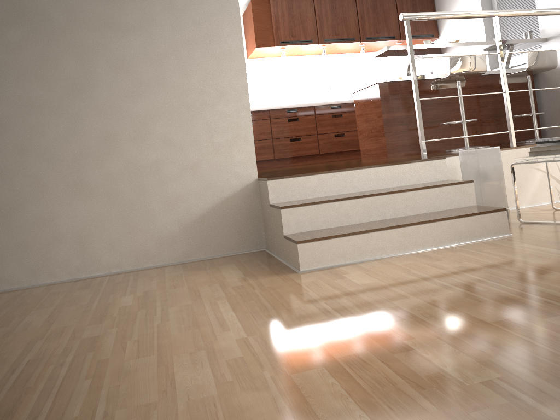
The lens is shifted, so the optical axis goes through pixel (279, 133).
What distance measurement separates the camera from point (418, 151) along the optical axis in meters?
4.78

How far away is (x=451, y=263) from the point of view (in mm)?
2160

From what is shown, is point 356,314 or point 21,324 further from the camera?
point 21,324

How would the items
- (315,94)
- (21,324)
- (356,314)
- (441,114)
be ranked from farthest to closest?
(315,94)
(441,114)
(21,324)
(356,314)

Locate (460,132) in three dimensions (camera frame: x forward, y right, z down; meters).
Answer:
(4.92, 1.85, -0.01)

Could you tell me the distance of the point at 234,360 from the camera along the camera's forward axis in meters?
1.35

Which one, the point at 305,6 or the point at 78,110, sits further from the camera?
the point at 305,6

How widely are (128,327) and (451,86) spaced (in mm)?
3864

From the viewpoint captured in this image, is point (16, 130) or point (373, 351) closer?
point (373, 351)

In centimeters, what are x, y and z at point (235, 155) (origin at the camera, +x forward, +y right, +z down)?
(303, -28, 14)

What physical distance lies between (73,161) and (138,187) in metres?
0.40

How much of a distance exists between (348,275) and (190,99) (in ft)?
4.83

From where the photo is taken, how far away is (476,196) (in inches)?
124

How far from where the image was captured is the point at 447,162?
134 inches

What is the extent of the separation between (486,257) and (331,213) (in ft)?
2.65

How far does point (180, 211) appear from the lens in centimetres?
292

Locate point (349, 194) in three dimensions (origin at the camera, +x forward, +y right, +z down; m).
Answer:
(2.81, 0.41, 0.36)

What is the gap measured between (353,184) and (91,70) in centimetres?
172

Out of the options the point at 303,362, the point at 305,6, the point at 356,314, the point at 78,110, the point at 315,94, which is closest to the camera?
the point at 303,362

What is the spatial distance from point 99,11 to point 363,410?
2.62m

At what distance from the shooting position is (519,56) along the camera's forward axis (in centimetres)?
566

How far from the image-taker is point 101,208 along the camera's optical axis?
2.80 meters

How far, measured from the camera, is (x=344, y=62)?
23.6 ft
